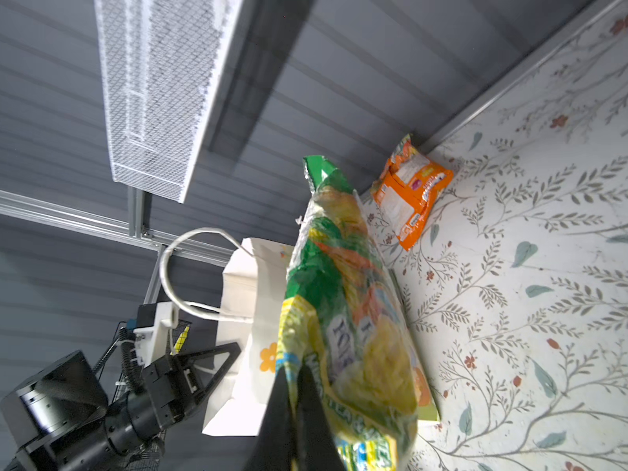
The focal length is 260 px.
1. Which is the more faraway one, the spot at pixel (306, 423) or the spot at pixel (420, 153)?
The spot at pixel (420, 153).
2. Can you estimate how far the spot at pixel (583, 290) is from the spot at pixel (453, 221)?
About 0.154m.
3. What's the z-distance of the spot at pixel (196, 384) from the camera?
About 0.318m.
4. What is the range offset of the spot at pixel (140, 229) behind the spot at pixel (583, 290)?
About 0.463m.
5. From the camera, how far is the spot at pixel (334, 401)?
About 0.091m.
